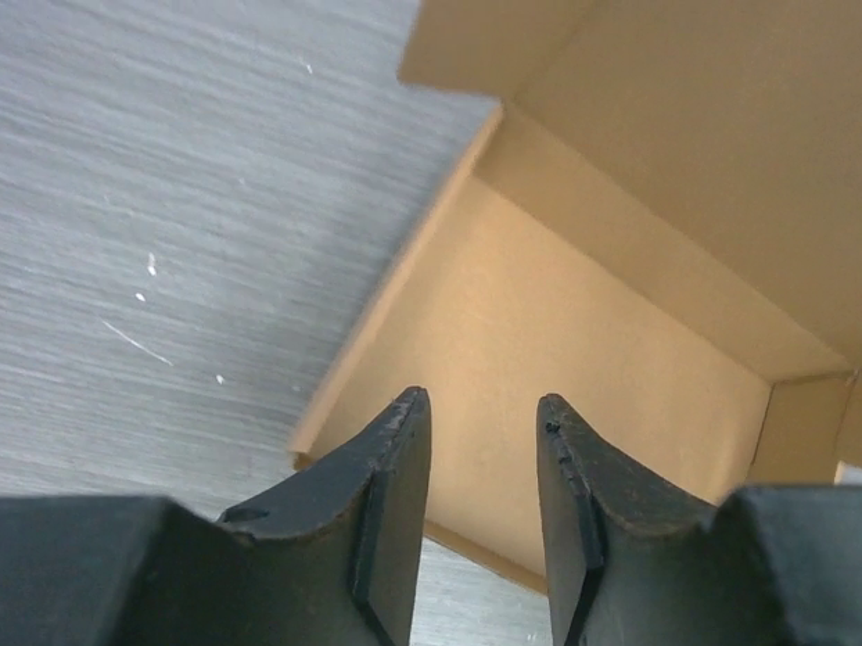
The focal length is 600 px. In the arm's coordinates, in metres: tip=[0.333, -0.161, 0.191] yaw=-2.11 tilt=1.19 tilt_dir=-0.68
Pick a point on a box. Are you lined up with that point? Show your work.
Box: pixel (742, 248)
Going straight down, the gripper lands at: (372, 462)
Offset right in the picture ~ 0.151 m
Offset up in the picture ~ 0.095 m
Picture right, in the arm's axes = (cos(yaw), sin(yaw)) = (cos(-2.11), sin(-2.11)) = (-0.513, -0.858)
Picture up, in the arm's axes = (-sin(yaw), cos(yaw)) = (0.858, -0.513)
Move = offset right * picture right + offset up * picture up = 0.151 * (-0.513, -0.858) + 0.095 * (0.858, -0.513) = (0.004, -0.178) m
New position = tip + move = (0.333, -0.161) + (0.004, -0.178) = (0.337, -0.339) m
Distance to move = sqrt(0.004**2 + (-0.178)**2) = 0.178 m
Lined up (within 0.02 m)? 0.178 >= 0.02, so no
